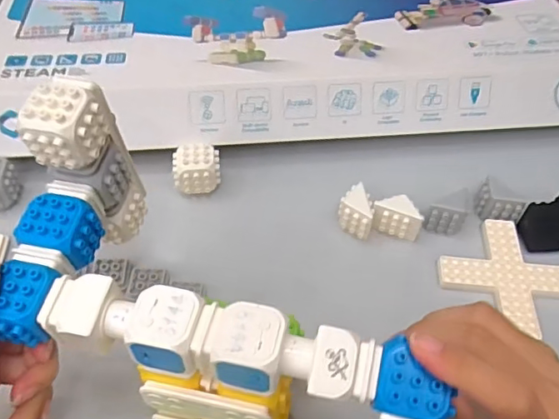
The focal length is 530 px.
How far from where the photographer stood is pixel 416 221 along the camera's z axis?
0.403 metres

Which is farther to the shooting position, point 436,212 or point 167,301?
point 436,212

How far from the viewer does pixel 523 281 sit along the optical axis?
391 mm

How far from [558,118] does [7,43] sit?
0.488 metres

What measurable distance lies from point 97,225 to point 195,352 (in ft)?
0.315

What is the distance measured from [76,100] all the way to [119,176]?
2.21 inches

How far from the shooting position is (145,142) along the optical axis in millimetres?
432

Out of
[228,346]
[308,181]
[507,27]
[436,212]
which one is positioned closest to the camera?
[228,346]

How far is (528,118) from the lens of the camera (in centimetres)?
46.8

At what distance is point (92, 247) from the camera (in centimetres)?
28.3

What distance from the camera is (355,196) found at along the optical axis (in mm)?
412

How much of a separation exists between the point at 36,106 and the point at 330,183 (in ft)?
0.831

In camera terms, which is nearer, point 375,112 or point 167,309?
point 167,309

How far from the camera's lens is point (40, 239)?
26.5 cm

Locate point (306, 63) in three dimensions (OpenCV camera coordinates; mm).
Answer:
(23, -125, 455)

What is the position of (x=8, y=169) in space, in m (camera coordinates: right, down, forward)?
(-0.212, -0.031, 0.416)

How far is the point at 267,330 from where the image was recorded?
0.236 m

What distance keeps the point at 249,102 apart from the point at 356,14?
0.530 feet

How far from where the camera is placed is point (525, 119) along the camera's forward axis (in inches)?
18.43

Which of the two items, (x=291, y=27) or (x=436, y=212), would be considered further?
(x=291, y=27)

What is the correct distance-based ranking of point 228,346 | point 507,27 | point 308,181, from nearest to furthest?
1. point 228,346
2. point 308,181
3. point 507,27

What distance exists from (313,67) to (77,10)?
0.784ft

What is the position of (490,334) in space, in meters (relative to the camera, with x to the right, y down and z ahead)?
(0.098, 0.058, 0.247)
